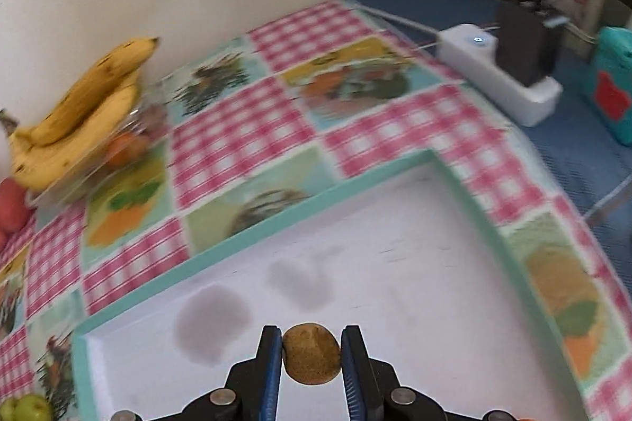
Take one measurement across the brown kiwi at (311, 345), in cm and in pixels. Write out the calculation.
Physical span ≈ 2.4 cm
Opposite edges: (310, 322), (313, 385)
Span in the image = sqrt((313 - 310)^2 + (385 - 322)^2) = 63 px
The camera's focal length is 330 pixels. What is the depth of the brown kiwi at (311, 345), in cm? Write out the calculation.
Distance = focal length * physical span / span in the image = 330 * 2.4 / 63 = 12.6 cm
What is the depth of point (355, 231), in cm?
19.8
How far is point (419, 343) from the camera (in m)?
0.16
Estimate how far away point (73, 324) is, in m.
0.23
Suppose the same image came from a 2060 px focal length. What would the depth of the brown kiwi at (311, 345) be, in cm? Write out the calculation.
Distance = focal length * physical span / span in the image = 2060 * 2.4 / 63 = 78.5 cm
